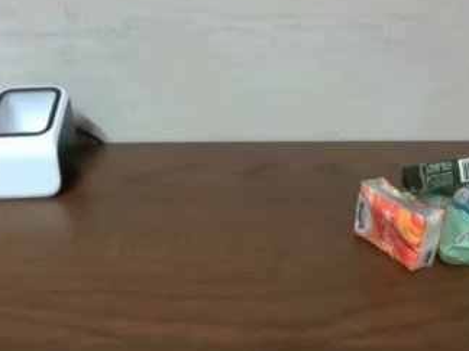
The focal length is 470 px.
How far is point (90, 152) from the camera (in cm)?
60.3
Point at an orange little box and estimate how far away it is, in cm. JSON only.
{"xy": [397, 221], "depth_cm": 36.8}
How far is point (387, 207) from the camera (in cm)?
37.5
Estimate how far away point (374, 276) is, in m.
0.38
